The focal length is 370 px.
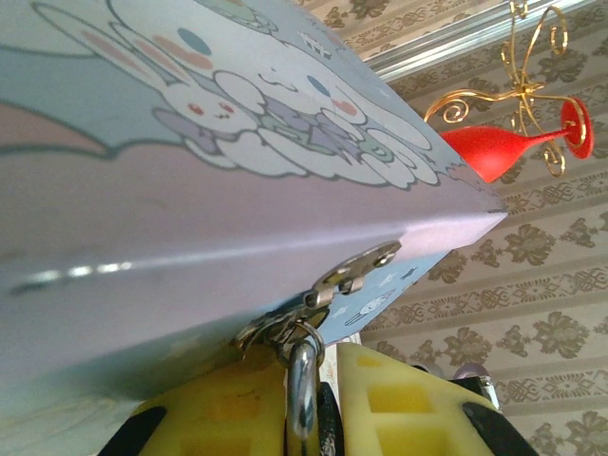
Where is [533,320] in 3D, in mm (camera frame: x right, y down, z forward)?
(348, 142, 565)

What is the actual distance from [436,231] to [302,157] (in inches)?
1.51

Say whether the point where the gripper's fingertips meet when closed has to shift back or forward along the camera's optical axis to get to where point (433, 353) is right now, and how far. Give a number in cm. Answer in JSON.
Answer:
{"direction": "forward", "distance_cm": 51.4}

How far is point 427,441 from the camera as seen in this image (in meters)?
0.060

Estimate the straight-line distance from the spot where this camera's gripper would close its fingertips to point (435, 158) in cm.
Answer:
6.9

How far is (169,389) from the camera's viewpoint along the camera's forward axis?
71 millimetres

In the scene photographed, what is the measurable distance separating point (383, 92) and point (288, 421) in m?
0.113

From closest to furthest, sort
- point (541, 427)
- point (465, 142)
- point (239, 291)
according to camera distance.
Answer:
point (239, 291)
point (465, 142)
point (541, 427)

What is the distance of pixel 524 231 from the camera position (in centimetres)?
59.3

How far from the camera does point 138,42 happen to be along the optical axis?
63 mm

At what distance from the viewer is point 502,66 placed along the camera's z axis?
25.94 inches

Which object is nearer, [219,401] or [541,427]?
[219,401]

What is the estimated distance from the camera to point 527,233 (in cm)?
59.1

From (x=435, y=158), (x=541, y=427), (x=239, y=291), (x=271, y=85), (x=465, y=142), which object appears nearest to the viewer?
(x=239, y=291)

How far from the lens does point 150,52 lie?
0.206 feet

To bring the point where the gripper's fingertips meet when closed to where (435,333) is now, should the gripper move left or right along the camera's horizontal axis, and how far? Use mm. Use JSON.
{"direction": "right", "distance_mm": 211}

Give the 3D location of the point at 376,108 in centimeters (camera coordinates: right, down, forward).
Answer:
(2.1, -3.7, 11.3)

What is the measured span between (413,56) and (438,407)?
75.4 cm

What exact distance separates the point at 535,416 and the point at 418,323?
0.679 feet

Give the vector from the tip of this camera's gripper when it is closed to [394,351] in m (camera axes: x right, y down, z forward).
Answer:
(0.148, 0.175, 0.537)

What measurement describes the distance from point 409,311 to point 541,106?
1.352ft

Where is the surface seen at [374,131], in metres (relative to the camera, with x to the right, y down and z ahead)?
(0.018, -0.025, 0.096)

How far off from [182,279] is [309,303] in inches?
1.42

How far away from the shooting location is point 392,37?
0.681 m

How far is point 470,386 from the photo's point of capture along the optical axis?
17.0 cm

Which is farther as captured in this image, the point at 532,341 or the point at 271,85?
the point at 532,341

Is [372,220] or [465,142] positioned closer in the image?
[372,220]
